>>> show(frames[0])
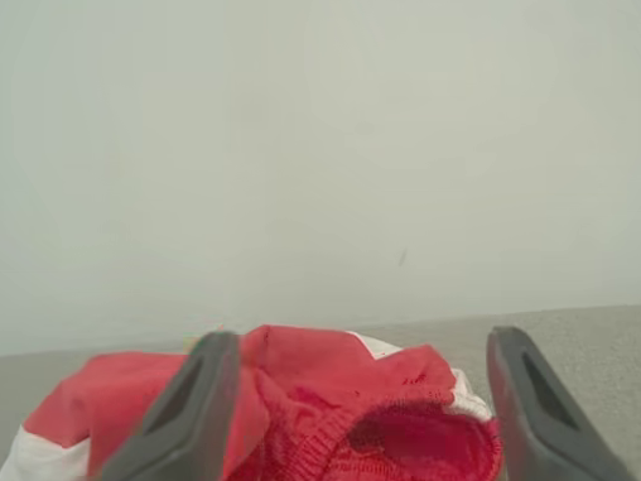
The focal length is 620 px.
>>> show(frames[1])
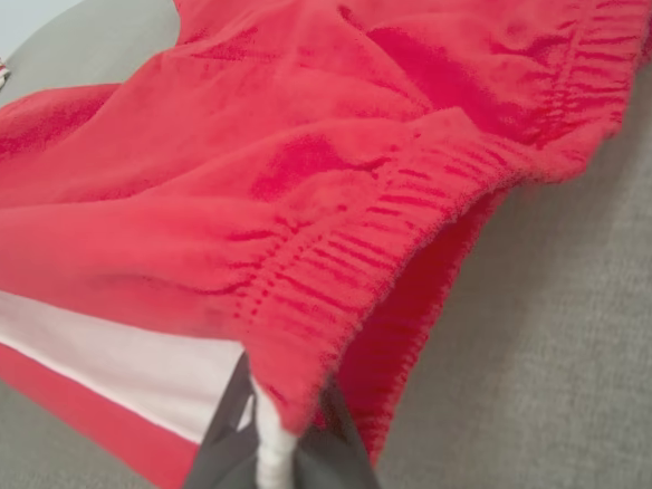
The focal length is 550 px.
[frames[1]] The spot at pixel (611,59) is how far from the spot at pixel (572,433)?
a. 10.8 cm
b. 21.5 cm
a.
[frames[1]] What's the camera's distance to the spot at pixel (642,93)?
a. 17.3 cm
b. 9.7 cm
a.
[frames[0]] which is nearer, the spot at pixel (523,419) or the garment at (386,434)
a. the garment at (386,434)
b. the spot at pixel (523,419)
b.
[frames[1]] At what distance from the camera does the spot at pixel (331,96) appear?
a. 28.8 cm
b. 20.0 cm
b.
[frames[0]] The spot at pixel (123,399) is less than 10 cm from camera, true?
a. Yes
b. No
b.
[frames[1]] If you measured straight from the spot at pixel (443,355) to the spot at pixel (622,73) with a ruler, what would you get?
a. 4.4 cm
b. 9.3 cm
b.
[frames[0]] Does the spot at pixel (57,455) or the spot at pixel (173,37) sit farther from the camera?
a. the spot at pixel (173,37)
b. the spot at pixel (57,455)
a.
